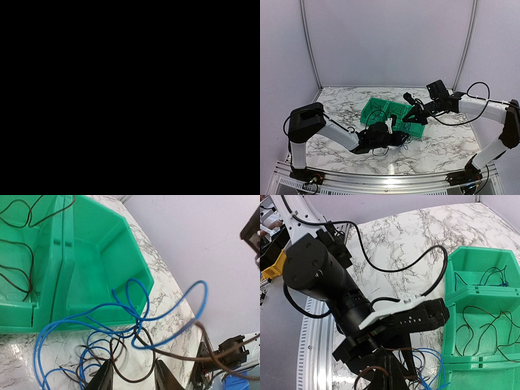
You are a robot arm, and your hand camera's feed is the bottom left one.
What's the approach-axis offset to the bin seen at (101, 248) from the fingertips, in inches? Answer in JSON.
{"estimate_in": 7.7}
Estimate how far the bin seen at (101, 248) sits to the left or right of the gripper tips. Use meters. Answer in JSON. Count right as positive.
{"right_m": -0.060}
